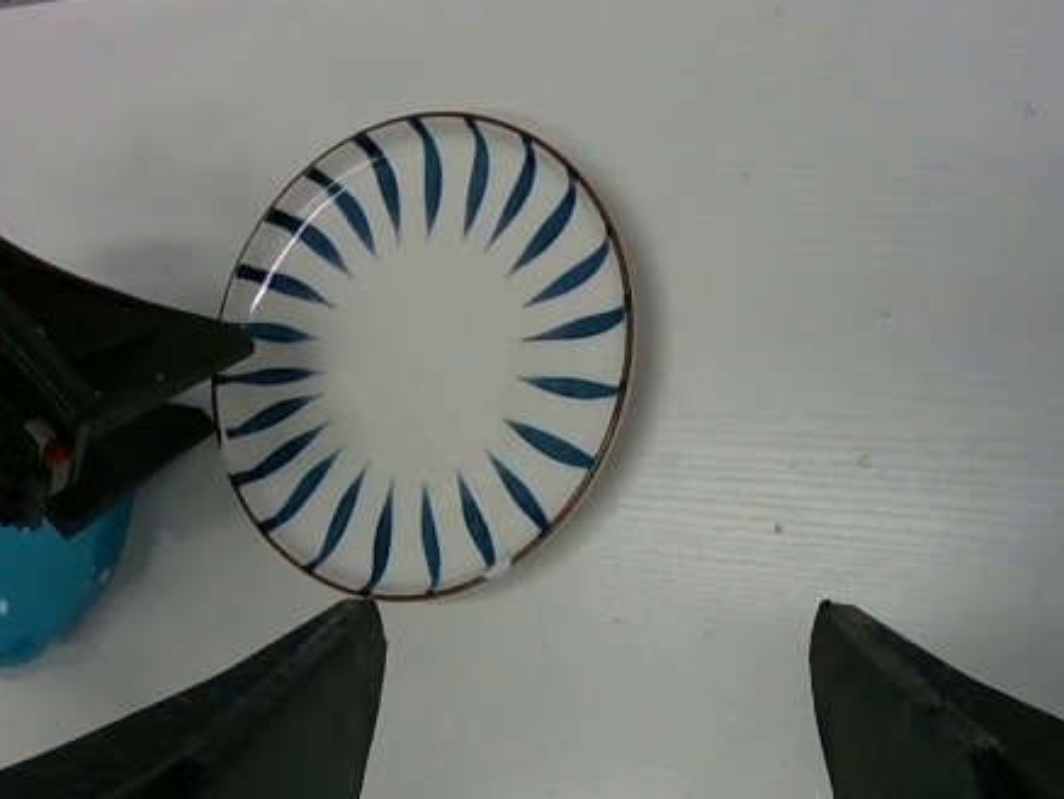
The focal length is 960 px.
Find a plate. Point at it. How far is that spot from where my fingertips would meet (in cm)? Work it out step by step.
Where the fingertips would meet: pixel (591, 618), depth ≈ 14.9 cm
Plate: pixel (431, 292), depth ≈ 40.1 cm
Ahead = object depth − fingertip depth = 40.1 − 14.9 = 25.2 cm
Right of the fingertips ≈ -6.7 cm
Down from the fingertips ≈ -10.1 cm
Total distance = √(ahead² + right² + down²) = √(25.2² + (-6.7)² + (-10.1)²) = 28.0 cm
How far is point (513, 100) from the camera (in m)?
0.400
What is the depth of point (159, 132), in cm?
47.9
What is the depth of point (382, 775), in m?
0.400
